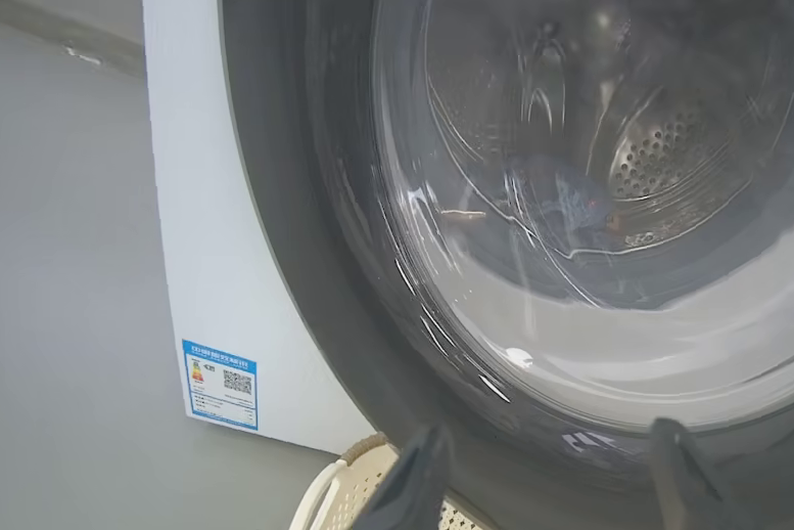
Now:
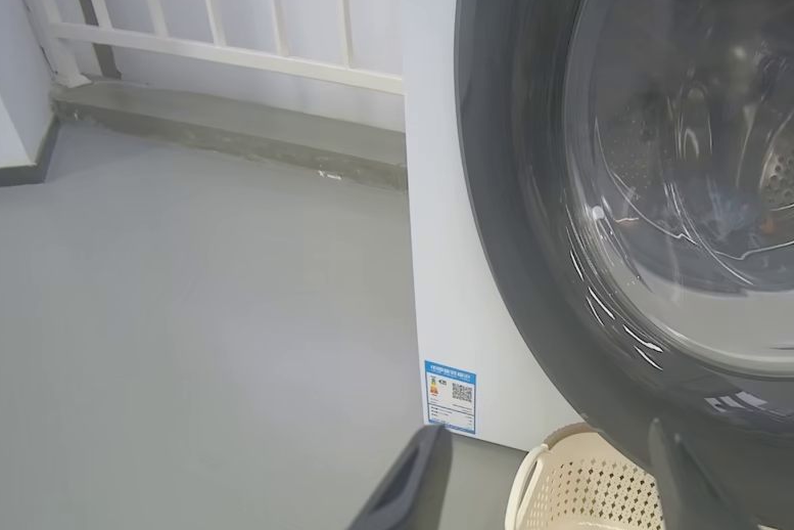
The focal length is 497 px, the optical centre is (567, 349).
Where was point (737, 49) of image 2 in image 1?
[601, 16]
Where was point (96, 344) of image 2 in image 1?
out of view
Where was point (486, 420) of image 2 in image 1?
[271, 415]
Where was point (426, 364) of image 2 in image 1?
[185, 344]
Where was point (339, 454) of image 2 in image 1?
[54, 454]
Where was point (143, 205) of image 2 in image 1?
out of view
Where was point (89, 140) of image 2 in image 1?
out of view
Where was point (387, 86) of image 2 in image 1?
out of view
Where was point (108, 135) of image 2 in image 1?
out of view
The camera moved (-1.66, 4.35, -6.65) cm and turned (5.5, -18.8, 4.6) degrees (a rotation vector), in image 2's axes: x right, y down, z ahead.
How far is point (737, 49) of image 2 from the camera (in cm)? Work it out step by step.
Same point in image 1: (601, 16)
Lens distortion: small
With the camera's turn undone = (601, 16) rotated by (-5.5, 18.8, -4.6) degrees = (741, 53)
Parallax in x = 741 − 737 = 4 px, too small to triangulate
Estimated depth ≈ 35.9 cm
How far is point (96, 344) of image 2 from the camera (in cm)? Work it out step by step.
Same point in image 1: out of view, so can't triangulate
Estimated depth ≈ 69.6 cm
